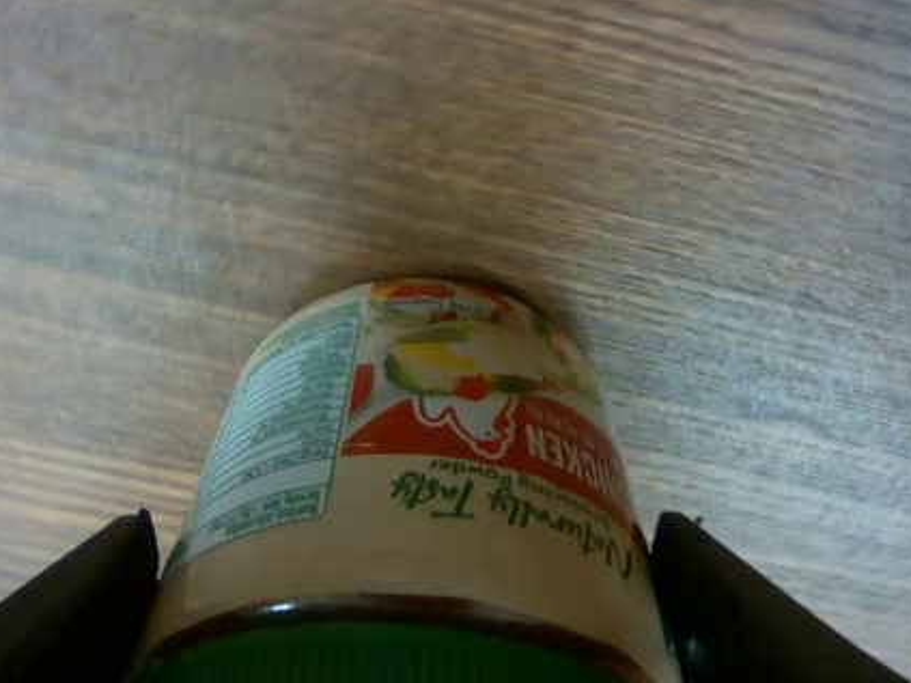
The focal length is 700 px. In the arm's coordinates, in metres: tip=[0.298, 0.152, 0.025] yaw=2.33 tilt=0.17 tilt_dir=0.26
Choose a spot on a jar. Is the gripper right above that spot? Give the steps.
Jar: at (412, 546)
Going straight down, the gripper lands at: (415, 371)
Offset right in the image: about 0.003 m
Offset up in the image: about 0.023 m (measured in the arm's xy plane; from this camera angle, the point appears below the landing spot)
Image right, in the arm's axes = (cos(yaw), sin(yaw)) = (cos(2.33), sin(2.33)) = (-0.688, 0.725)
Image up, in the arm's axes = (-sin(yaw), cos(yaw)) = (-0.725, -0.688)
Move = offset right * image right + offset up * image up = 0.003 * (-0.688, 0.725) + 0.023 * (-0.725, -0.688) = (-0.019, -0.014) m
Goal = tip + move = (0.298, 0.152) + (-0.019, -0.014) = (0.279, 0.138) m
Distance to move = sqrt((-0.019)^2 + (-0.014)^2) = 0.024 m
Lined up (within 0.02 m)? 0.024 >= 0.02, so no
